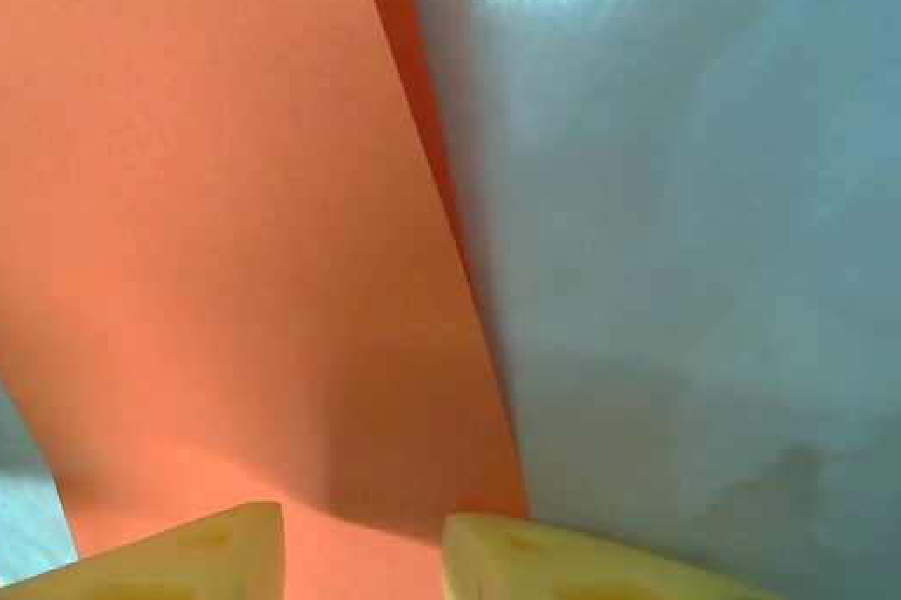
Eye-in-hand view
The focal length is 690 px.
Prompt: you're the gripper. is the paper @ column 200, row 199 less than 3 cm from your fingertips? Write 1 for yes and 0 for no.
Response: 0

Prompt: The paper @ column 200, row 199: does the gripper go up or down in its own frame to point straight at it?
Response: up

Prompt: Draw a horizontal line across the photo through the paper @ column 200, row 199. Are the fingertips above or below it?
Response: below

